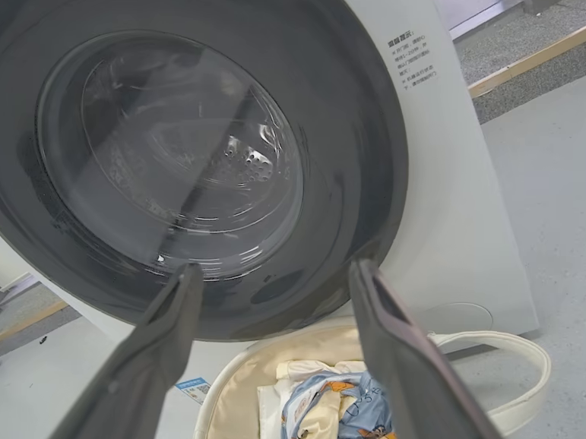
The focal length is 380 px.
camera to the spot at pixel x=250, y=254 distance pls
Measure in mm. I'd say 486 millimeters.
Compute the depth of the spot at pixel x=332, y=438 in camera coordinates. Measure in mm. Roughly 386 millimeters from the viewpoint.
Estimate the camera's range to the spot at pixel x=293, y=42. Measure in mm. That's 291 millimeters.
